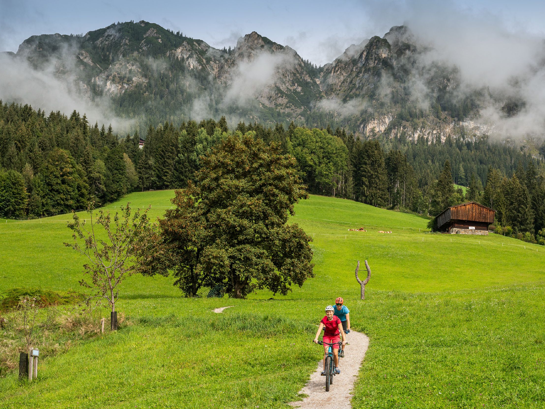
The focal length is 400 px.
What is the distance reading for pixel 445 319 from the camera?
20.8 metres

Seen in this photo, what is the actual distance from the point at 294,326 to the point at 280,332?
1.05m

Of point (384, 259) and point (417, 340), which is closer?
point (417, 340)

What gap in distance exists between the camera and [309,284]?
47012mm

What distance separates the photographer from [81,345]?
20.4 metres

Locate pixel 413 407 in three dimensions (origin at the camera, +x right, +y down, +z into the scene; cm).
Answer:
(386, 554, 1072)

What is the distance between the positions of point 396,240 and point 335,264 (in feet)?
59.4

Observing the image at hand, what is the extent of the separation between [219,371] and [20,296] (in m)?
18.3

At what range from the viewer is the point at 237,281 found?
117 ft

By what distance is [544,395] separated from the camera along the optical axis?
1074 cm

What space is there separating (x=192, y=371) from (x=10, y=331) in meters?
13.6

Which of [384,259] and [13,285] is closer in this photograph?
[13,285]

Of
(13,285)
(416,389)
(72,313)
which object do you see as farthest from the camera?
(13,285)

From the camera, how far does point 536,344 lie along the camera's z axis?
15.7 m

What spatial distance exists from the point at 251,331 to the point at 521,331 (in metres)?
12.6

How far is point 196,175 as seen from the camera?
124ft

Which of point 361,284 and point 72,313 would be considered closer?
point 72,313

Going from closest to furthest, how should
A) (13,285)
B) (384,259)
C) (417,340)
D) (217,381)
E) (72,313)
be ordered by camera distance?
(217,381), (417,340), (72,313), (13,285), (384,259)

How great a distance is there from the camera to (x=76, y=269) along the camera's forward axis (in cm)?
4830

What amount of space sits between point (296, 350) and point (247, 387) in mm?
4453

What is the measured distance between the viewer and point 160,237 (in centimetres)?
3410

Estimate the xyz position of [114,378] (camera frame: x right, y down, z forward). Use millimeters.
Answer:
(-6057, 6657, 15337)

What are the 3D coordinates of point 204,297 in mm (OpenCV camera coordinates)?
(-6122, 8413, 36160)
